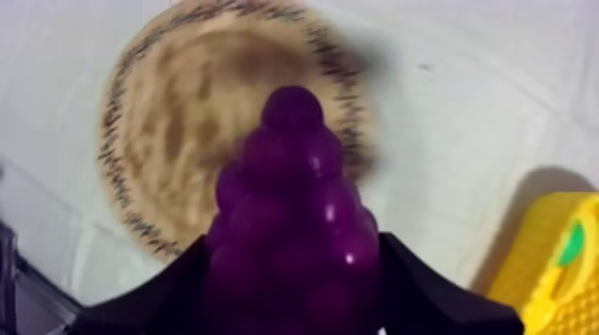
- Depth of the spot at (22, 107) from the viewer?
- Its depth is about 35.8 cm.
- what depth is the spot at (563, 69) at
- Its depth is about 32.0 cm.
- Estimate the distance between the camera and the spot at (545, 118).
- 32.6 cm.
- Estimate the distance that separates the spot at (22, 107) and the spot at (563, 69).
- Just about 70.7 cm.
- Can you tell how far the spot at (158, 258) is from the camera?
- I'd say 35.2 cm.
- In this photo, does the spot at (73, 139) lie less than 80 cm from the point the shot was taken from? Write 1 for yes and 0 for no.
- 1
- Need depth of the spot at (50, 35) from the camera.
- 34.7 cm, roughly.
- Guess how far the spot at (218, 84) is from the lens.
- About 34.0 cm.
